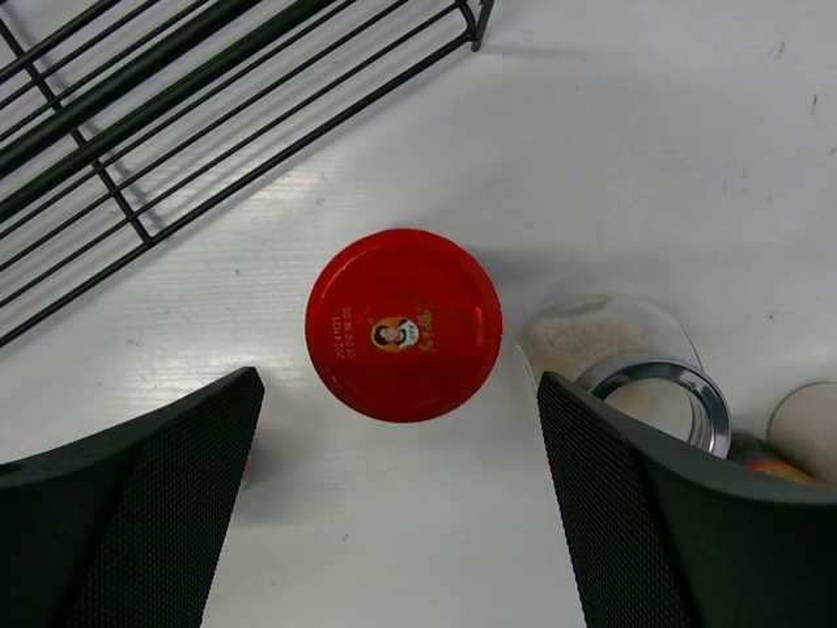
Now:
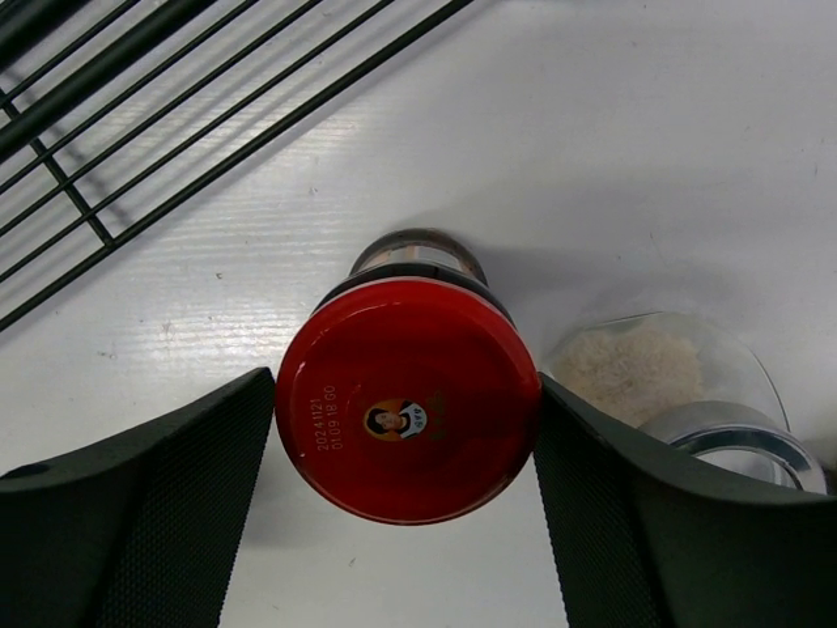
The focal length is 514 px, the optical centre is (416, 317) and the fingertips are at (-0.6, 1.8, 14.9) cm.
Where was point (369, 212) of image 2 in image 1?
[365, 218]
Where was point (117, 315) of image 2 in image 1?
[146, 307]
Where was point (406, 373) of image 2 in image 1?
[403, 297]
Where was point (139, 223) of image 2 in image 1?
[172, 225]
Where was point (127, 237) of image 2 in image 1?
[162, 236]
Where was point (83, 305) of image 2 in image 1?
[117, 297]
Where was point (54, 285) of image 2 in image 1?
[94, 279]
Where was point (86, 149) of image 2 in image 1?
[131, 166]
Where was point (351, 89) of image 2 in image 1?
[351, 120]
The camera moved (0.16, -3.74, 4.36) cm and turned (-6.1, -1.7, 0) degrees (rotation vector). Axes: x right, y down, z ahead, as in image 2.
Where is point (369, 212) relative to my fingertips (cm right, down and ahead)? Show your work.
Match in image 1: (365, 218)
Lens distortion: small
Without the rotation = (365, 218) rotated by (6.1, 1.7, 0) degrees = (379, 160)
Parallax in y = 160 − 212 = -52 px
Pixels from centre = 160 − 317 = -157 px
Depth = (focal length × move down − pixels from centre × move ahead) ÷ parallax = (514 × (-3.74) − (-157) × 4.36) ÷ (-52) = (-1922.36 − (-684.52)) ÷ (-52) = -1237.84 ÷ (-52) = 23.8 cm
Right of the camera = (x − centre x) × depth ÷ focal length = (369 − 416) × 23.8 ÷ 514 = -2.2 cm
Down from the camera = (y − centre y) × depth ÷ focal length = (212 − 317) × 23.8 ÷ 514 = -4.9 cm
From the fingertips = (right, down, depth) − fingertips = (-2.2, -4.9, 23.8) − (-0.6, 1.8, 14.9) = (-1.6, -6.7, 8.9) cm
If I closed now, would that point be between the fingertips? no
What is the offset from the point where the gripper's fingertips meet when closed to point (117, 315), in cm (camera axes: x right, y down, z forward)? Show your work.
Match in image 1: (146, 307)
Lens distortion: small
Without the rotation = (146, 307) rotated by (6.1, 1.7, 0) degrees = (163, 252)
Parallax in y = 252 − 315 = -63 px
Pixels from centre = 252 − 317 = -65 px
Depth = (focal length × move down − pixels from centre × move ahead) ÷ parallax = (514 × (-3.74) − (-65) × 4.36) ÷ (-63) = (-1922.36 − (-283.4)) ÷ (-63) = -1638.96 ÷ (-63) = 26.0 cm
Right of the camera ≈ -15.3 cm
Down from the camera ≈ -0.1 cm
From the fingertips = (right, down, depth) − fingertips = (-15.3, -0.1, 26.0) − (-0.6, 1.8, 14.9) = (-14.7, -1.9, 11.1) cm
If I closed now, would that point be between the fingertips? no
